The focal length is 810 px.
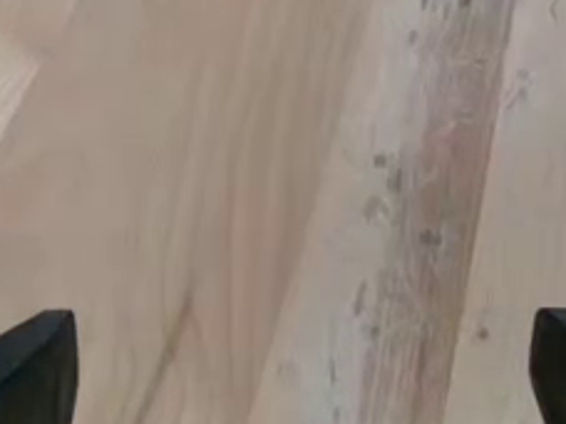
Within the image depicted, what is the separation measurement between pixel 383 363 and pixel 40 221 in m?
0.102

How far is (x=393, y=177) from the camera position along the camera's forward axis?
240mm

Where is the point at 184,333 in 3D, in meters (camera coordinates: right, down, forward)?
(-0.026, 0.032, 0.210)

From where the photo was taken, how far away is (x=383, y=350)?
21.3 cm

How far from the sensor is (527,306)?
0.223 metres

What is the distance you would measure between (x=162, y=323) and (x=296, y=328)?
3.6cm

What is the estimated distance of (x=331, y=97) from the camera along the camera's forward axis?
252 millimetres

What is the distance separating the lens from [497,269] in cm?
22.8

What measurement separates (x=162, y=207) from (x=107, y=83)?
0.048m

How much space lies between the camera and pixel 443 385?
0.689 feet

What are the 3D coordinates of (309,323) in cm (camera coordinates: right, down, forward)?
(0.6, 3.0, 21.5)

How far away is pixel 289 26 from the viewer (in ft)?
0.871

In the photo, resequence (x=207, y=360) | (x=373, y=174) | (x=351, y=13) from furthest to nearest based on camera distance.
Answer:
(x=351, y=13) → (x=373, y=174) → (x=207, y=360)

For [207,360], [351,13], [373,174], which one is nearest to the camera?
[207,360]

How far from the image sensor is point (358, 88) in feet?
0.838

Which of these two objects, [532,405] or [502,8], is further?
[502,8]

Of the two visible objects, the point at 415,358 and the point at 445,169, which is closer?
the point at 415,358

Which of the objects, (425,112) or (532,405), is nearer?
(532,405)

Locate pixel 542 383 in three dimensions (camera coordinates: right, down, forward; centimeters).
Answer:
(3.4, 2.2, 10.7)

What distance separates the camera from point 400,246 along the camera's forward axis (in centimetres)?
22.9

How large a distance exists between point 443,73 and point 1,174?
0.464 feet

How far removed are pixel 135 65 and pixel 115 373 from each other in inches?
3.96

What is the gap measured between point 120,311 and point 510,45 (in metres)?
0.155
